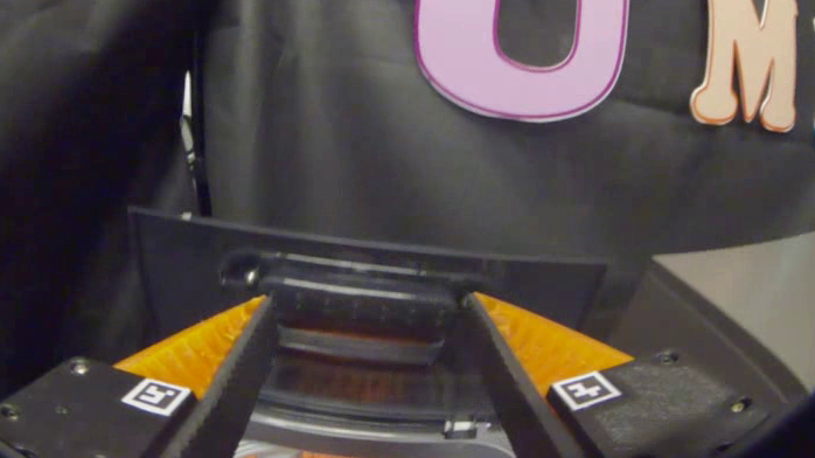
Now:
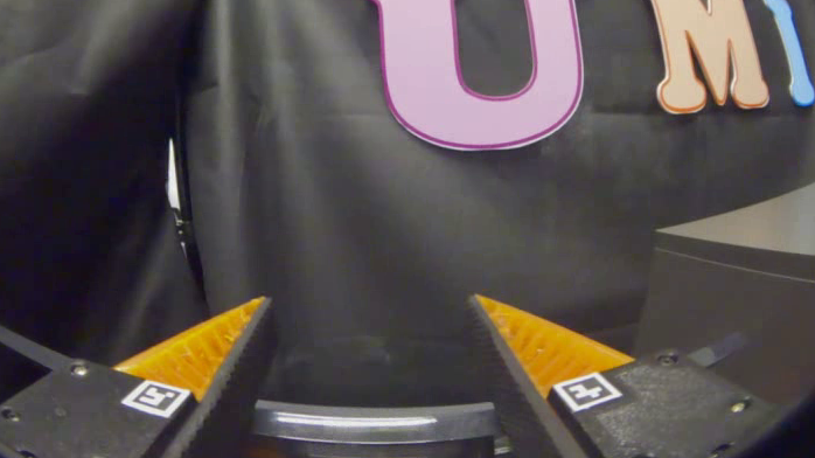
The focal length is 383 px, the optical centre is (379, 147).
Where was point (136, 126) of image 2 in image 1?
[150, 72]
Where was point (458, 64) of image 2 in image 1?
[495, 27]
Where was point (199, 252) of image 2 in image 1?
[209, 194]
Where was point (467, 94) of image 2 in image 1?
[500, 58]
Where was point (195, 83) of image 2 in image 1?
[216, 19]
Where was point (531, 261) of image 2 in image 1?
[529, 234]
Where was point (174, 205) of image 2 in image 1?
[187, 145]
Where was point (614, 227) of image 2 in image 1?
[616, 216]
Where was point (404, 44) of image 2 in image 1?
out of view
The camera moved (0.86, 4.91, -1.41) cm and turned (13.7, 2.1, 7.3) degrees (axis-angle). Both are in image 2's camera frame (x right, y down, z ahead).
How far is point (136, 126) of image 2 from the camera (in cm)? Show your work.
Same point in image 1: (150, 72)
Lens distortion: too large to triangulate
Depth by eye ≈ 35.5 cm
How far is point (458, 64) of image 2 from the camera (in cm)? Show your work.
Same point in image 1: (495, 27)
Lens distortion: too large to triangulate
Depth by eye ≈ 48.3 cm
